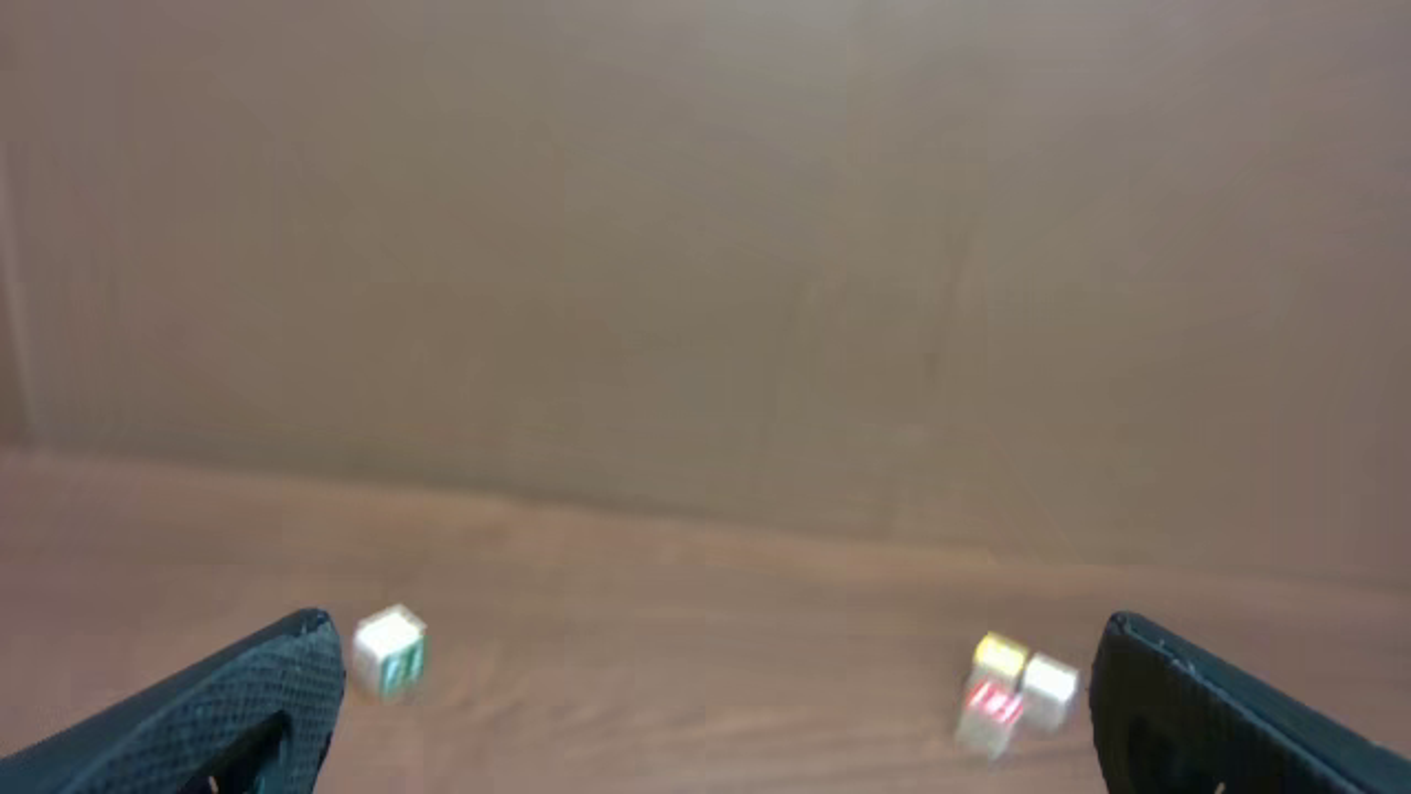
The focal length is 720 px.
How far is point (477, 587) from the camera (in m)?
0.525
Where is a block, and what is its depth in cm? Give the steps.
Position in the image: (389, 638)
Endpoints: (388, 609), (388, 698)
Size in the image = 698 - 609 = 89 px
Physical size ≈ 5.0 cm
Depth = focal length × physical size / size in the image = 720 × 5.0 / 89 = 40.4 cm
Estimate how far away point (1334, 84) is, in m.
0.613
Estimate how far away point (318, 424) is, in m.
0.649
